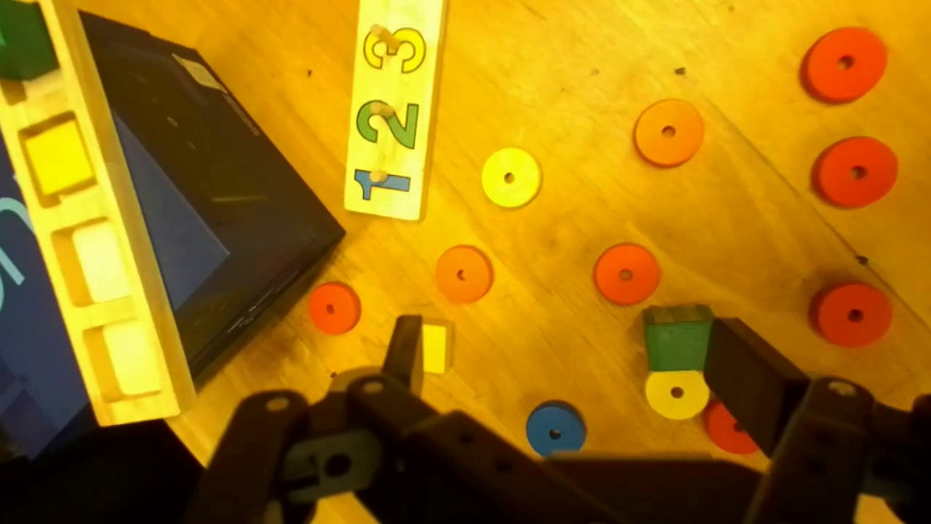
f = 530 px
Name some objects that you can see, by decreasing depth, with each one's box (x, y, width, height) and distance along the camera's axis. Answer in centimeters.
1. orange disc: [308, 282, 53, 53], 37.2 cm
2. orange disc: [436, 245, 57, 58], 35.2 cm
3. blue disc: [527, 401, 59, 56], 34.4 cm
4. yellow disc: [482, 148, 59, 59], 33.1 cm
5. wooden number board: [344, 0, 101, 221], 32.9 cm
6. orange disc: [594, 244, 66, 61], 32.4 cm
7. yellow disc: [646, 370, 64, 50], 32.4 cm
8. orange disc: [634, 99, 70, 68], 30.4 cm
9. orange disc: [812, 283, 80, 64], 29.6 cm
10. green block: [642, 305, 72, 66], 28.6 cm
11. orange disc: [813, 137, 85, 70], 28.3 cm
12. orange disc: [802, 28, 85, 75], 27.8 cm
13. black box: [0, 13, 345, 443], 27.0 cm
14. yellow block: [25, 119, 70, 77], 25.6 cm
15. green block: [0, 0, 58, 81], 24.0 cm

